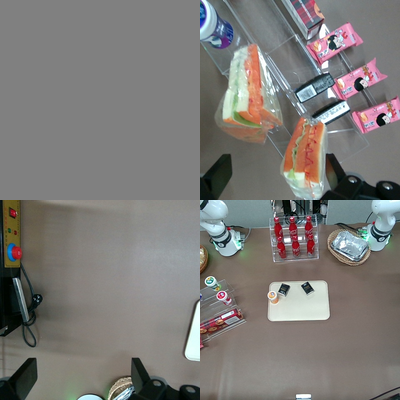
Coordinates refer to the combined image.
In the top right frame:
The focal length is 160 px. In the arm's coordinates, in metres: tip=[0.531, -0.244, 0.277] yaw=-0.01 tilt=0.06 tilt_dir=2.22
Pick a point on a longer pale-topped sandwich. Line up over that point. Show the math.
Longer pale-topped sandwich: pixel (250, 96)
Going straight down, the gripper lands at: (291, 111)
Gap right in the picture ≈ -0.041 m
Gap up in the picture ≈ 0.056 m
Picture right, in the arm's axes = (cos(yaw), sin(yaw)) = (cos(-0.01), sin(-0.01)) = (1.000, -0.010)
Picture up, in the arm's axes = (-sin(yaw), cos(yaw)) = (0.010, 1.000)
Move = gap right × picture right + gap up × picture up = -0.041 × (1.000, -0.010) + 0.056 × (0.010, 1.000) = (-0.040, 0.056) m
Target = tip + move = (0.531, -0.244) + (-0.040, 0.056) = (0.491, -0.188) m
Length of the move = √((-0.040)² + 0.056²) = 0.069 m
Already lined up (within 0.02 m)? 0.069 ≥ 0.02, so no
